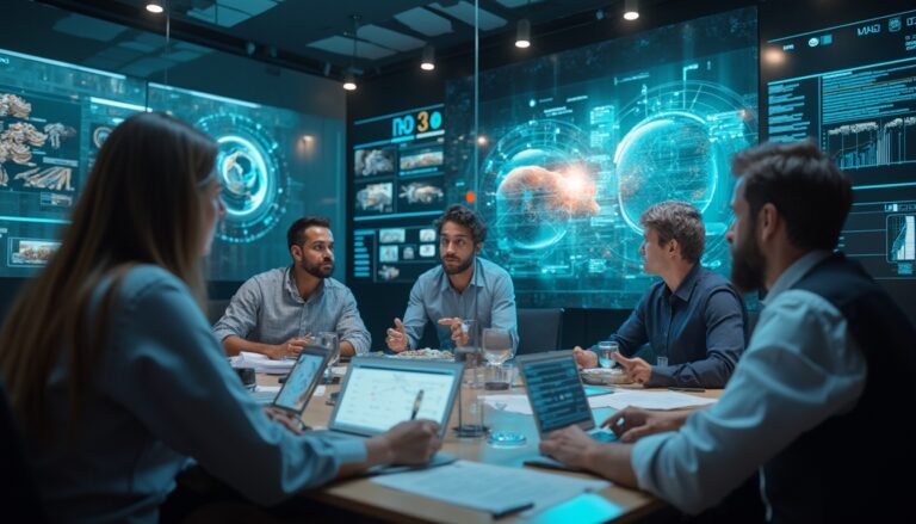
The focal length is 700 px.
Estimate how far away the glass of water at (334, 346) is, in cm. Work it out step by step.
Endpoints: (320, 332), (330, 382)
Real size ≈ 18.5 cm
Size in pixels = √((330 - 320)² + (382 - 332)²) = 51 px
Distance from the camera = focal length × real size / size in pixels = 700 × 18.5 / 51 = 253.9 cm
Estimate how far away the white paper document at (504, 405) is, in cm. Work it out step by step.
Endpoints: (483, 399), (530, 405)
Real size ≈ 14.3 cm
Size in pixels = √((530 - 483)² + (405 - 399)²) = 47 px
Distance from the camera = focal length × real size / size in pixels = 700 × 14.3 / 47 = 213.0 cm
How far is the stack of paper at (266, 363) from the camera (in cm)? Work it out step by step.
Endpoints: (229, 360), (292, 366)
Real size ≈ 25.3 cm
Size in pixels = √((292 - 229)² + (366 - 360)²) = 63 px
Distance from the camera = focal length × real size / size in pixels = 700 × 25.3 / 63 = 281.1 cm
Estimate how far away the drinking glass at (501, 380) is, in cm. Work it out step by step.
Endpoints: (497, 328), (507, 448)
Real size ≈ 37.4 cm
Size in pixels = √((507 - 497)² + (448 - 328)²) = 120 px
Distance from the camera = focal length × real size / size in pixels = 700 × 37.4 / 120 = 218.2 cm
